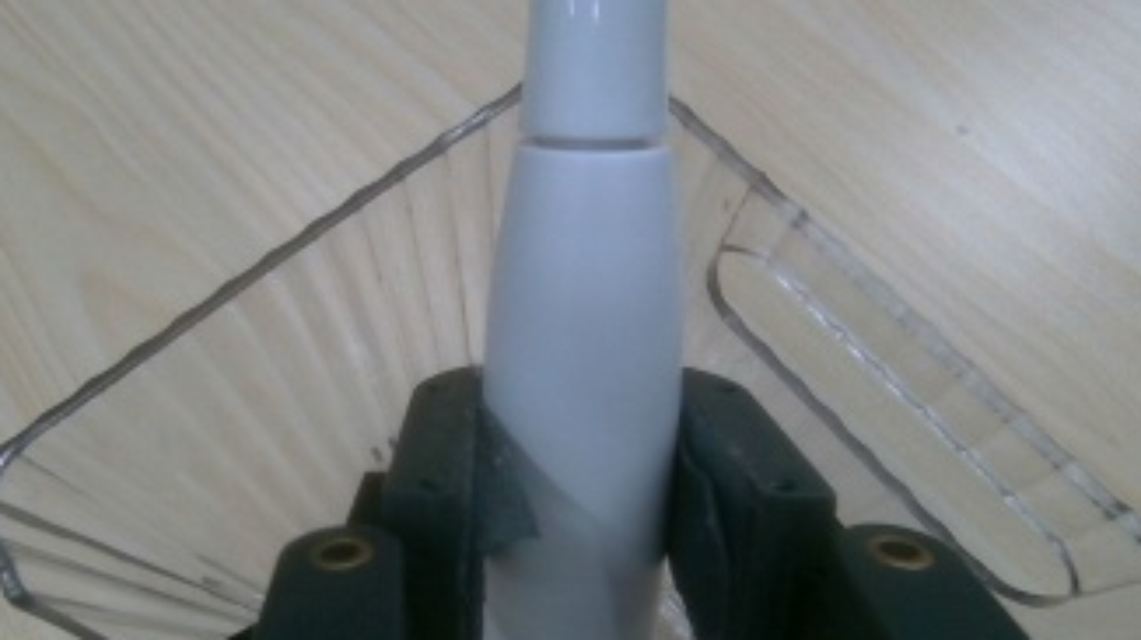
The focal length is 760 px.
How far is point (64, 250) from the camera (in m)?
0.22
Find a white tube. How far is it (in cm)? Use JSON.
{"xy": [582, 299], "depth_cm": 8.1}
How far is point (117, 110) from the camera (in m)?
0.24
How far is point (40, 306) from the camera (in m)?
0.21
